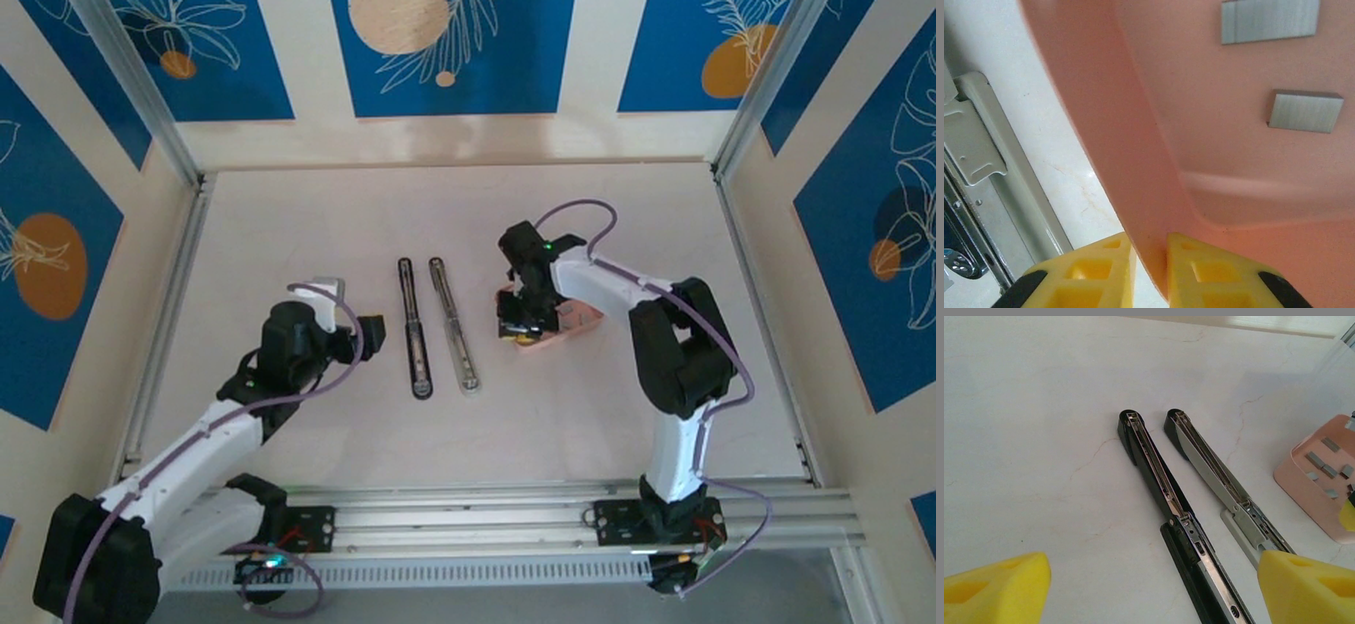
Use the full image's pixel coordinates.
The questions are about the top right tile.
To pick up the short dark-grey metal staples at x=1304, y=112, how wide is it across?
1.3 cm
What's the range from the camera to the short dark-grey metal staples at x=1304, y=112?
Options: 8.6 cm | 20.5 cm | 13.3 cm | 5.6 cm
8.6 cm
